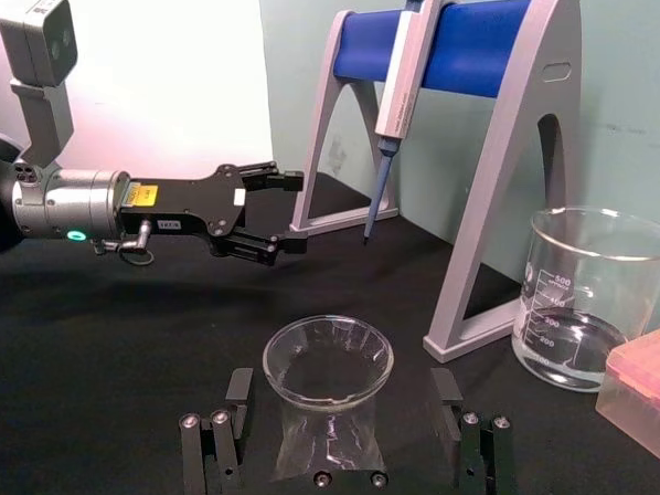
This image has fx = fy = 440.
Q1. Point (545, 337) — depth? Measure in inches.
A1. 12.9 inches

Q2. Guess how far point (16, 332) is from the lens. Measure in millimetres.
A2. 406 millimetres

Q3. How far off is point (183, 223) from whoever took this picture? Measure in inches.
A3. 13.6 inches

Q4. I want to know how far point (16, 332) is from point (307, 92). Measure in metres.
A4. 0.637 metres

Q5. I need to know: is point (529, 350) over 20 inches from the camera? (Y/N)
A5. N

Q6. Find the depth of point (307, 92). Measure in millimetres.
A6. 845 millimetres

